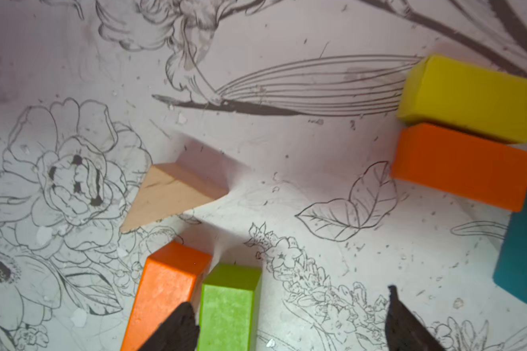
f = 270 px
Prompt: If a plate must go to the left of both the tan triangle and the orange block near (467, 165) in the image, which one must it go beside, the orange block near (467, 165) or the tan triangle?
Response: The tan triangle

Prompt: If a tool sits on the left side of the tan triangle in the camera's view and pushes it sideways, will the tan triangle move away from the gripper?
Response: No

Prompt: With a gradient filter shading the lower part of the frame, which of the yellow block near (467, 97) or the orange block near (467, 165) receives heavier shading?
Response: The orange block

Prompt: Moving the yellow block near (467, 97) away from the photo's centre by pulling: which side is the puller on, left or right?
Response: Right

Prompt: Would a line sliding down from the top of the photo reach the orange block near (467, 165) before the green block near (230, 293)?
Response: Yes

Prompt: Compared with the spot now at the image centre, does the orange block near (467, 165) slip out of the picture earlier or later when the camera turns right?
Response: Later

